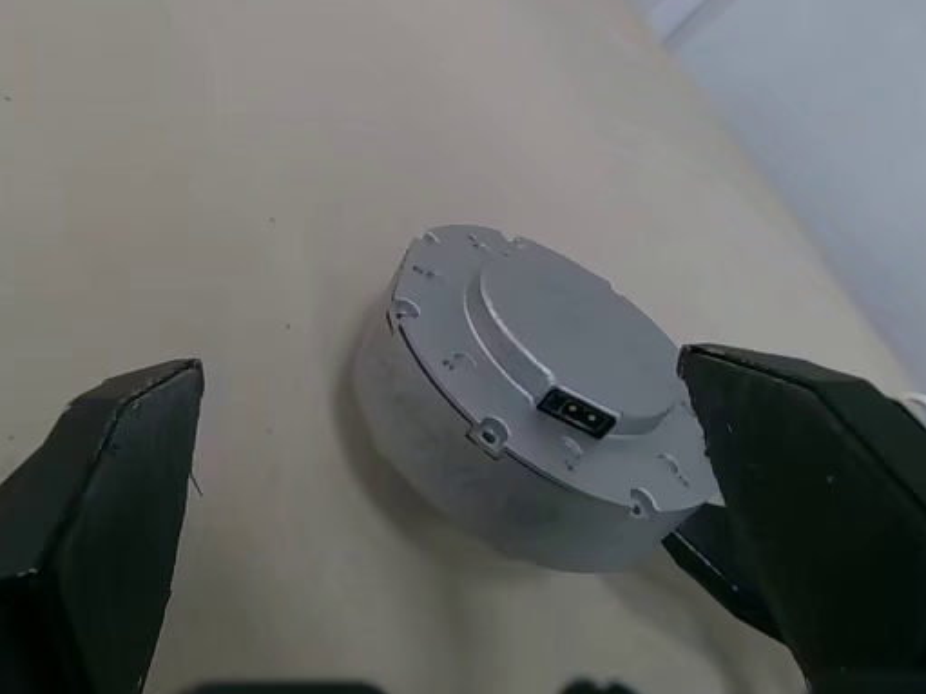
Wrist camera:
Give me the width of the silver-grey round motor housing, please. A rough figure will do.
3 inches
how far away is the silver-grey round motor housing from the camera in this shot
A rough figure will do.
5 inches
